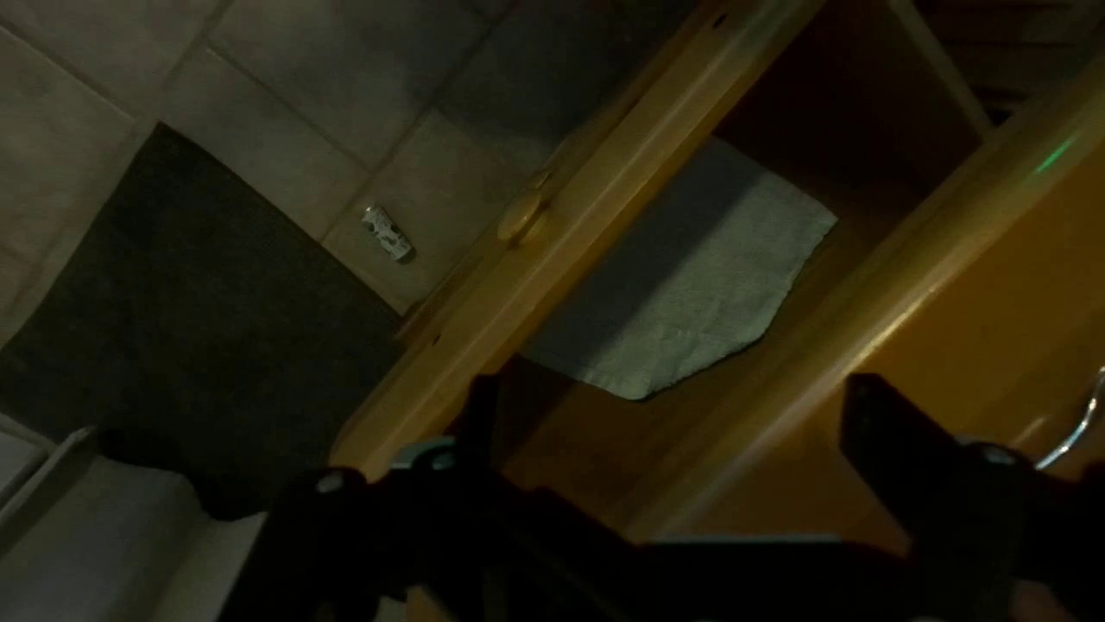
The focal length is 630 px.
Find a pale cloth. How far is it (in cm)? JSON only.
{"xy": [699, 267], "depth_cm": 53.9}
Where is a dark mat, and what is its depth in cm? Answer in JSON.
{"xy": [198, 327], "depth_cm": 112.4}
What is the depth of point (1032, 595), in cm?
39.7
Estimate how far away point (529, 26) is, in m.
1.03
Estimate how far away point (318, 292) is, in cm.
113.9
